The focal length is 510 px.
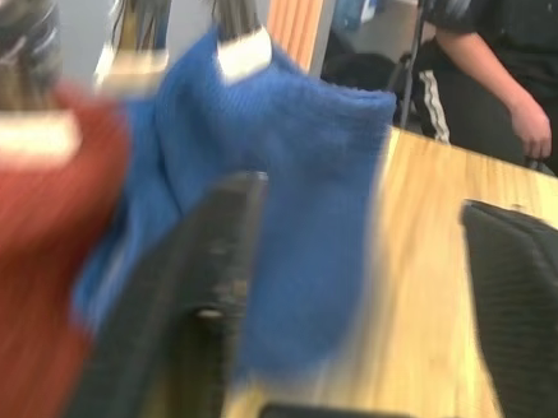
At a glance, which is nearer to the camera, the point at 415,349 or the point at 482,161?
the point at 415,349

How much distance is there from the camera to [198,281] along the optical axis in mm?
68

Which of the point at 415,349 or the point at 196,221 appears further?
the point at 415,349

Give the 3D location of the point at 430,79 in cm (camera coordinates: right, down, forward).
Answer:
(30.2, -25.7, 97.0)

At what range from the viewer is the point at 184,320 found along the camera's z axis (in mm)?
63

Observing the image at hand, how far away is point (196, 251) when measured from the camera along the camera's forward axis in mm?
73

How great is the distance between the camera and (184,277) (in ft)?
0.224

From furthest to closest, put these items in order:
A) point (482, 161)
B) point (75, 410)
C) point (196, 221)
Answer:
1. point (482, 161)
2. point (196, 221)
3. point (75, 410)

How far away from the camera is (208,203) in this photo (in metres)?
0.085

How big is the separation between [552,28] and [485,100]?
0.176m

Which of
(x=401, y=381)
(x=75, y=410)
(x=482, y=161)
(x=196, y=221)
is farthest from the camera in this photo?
(x=482, y=161)

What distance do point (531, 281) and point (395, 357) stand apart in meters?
0.298

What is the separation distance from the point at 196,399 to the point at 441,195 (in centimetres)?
47.2

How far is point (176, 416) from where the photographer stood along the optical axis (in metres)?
0.067

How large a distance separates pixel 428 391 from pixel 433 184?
250 mm

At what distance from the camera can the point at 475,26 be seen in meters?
0.901

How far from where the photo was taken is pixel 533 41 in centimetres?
88.1

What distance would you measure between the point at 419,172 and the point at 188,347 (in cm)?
50.5

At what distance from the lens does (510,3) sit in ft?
2.814

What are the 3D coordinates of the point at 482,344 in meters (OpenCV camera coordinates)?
(0.037, 0.025, 0.090)

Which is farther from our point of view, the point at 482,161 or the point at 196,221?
the point at 482,161

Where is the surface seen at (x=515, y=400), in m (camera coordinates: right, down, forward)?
(0.035, 0.029, 0.073)

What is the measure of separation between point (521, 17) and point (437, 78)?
0.619 feet
